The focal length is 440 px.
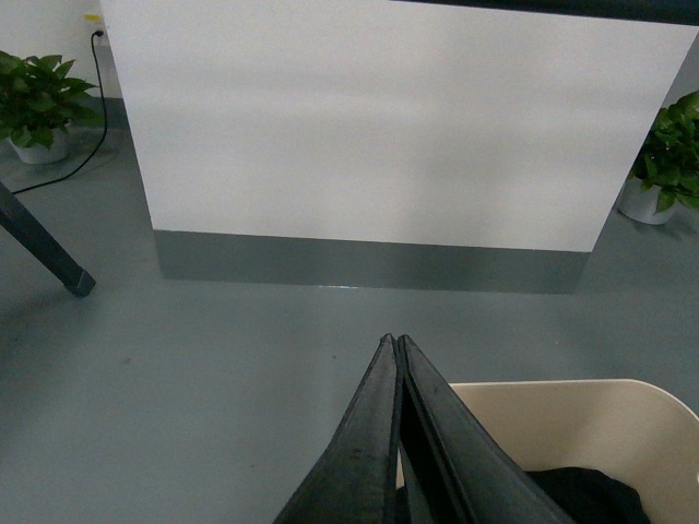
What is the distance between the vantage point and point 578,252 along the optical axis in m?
0.901

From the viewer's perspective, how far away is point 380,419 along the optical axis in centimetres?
7.1

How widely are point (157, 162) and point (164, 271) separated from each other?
0.823 feet

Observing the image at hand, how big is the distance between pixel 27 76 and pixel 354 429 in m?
1.564

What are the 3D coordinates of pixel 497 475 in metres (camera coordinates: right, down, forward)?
(0.021, 0.029, 0.062)

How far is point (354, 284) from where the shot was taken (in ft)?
3.087

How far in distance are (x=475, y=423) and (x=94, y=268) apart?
41.48 inches

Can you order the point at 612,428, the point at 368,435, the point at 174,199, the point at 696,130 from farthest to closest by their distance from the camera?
1. the point at 696,130
2. the point at 174,199
3. the point at 612,428
4. the point at 368,435

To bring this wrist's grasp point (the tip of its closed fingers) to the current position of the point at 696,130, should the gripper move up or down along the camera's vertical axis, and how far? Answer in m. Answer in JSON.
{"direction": "up", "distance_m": 0.375}

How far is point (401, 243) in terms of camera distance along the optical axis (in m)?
0.879

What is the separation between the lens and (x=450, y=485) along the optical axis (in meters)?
0.061

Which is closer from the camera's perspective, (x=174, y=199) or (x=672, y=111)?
(x=174, y=199)

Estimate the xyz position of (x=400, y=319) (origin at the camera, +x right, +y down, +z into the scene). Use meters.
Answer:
(0.103, 0.102, 0.876)

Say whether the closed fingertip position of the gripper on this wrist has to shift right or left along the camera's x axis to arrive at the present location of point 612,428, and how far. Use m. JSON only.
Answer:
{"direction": "right", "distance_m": 0.305}

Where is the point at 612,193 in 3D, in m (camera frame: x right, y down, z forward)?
(0.496, -0.141, 0.815)

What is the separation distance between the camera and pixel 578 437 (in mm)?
533

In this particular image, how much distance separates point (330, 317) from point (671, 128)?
40.26 inches

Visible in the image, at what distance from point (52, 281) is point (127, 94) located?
0.454m

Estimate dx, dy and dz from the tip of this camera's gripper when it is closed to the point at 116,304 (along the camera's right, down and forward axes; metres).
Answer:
(-0.474, 0.053, 0.762)

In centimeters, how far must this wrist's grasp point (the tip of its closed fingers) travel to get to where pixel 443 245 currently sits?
80.6

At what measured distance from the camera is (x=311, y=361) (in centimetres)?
77.7

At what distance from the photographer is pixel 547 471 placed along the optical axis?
21.85 inches

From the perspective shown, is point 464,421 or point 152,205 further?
point 152,205

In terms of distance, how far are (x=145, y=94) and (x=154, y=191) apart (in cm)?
18.0

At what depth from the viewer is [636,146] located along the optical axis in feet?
2.484

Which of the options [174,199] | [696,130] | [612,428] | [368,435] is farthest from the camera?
[696,130]

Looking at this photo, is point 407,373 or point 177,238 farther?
point 177,238
